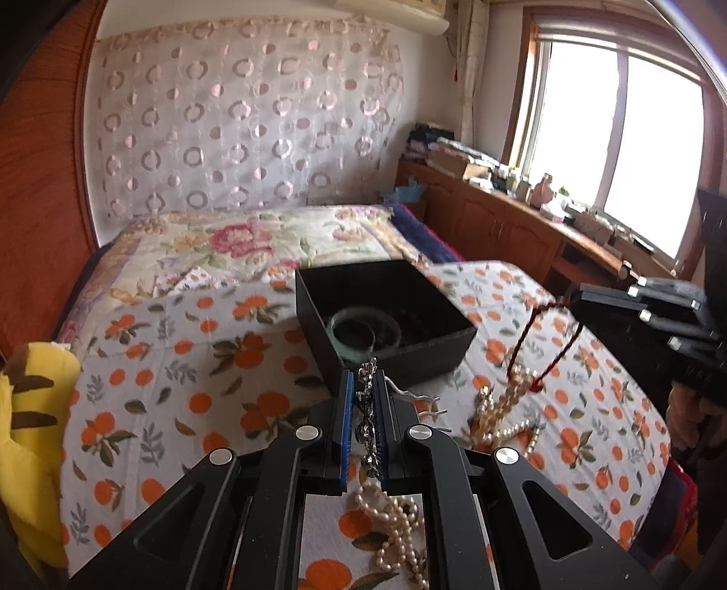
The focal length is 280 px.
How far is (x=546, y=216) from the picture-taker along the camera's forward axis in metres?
1.179

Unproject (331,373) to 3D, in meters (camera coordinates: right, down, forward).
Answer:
(-0.023, 0.048, 0.205)

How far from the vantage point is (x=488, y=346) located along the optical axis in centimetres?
29.5

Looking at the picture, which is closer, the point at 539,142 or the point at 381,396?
the point at 381,396

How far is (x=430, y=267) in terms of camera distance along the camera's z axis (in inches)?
16.44

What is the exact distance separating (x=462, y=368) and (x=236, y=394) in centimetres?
21.2

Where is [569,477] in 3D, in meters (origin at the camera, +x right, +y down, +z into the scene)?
(0.186, 0.152, 0.165)

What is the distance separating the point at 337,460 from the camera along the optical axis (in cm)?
7.2

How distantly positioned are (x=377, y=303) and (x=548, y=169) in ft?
6.406

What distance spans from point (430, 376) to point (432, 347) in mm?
47

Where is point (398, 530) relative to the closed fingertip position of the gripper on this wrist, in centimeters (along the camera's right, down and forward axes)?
(2.3, 10.7, 0.5)

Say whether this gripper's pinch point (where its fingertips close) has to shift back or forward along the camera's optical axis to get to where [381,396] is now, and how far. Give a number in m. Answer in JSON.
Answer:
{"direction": "back", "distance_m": 0.030}

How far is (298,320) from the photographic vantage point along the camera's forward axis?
28.3 cm

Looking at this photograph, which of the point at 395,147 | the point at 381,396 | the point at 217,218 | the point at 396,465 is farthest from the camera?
the point at 395,147

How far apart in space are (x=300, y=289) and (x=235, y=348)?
0.277 ft

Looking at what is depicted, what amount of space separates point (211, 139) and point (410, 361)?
6.531 feet

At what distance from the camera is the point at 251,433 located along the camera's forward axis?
0.182m

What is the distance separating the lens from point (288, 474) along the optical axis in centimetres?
6.2

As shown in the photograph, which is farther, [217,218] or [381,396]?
[217,218]

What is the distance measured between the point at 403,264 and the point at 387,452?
251mm

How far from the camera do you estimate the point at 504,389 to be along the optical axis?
24.6 cm

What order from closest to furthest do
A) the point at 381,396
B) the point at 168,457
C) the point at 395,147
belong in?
the point at 381,396 < the point at 168,457 < the point at 395,147

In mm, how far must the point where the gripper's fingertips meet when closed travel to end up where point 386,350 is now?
122

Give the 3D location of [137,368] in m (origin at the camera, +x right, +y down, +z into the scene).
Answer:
(-0.216, 0.057, 0.199)

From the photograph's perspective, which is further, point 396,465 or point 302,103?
point 302,103

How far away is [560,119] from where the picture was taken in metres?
1.201

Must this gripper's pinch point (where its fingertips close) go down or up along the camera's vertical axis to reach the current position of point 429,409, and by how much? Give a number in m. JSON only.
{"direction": "down", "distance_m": 0.051}
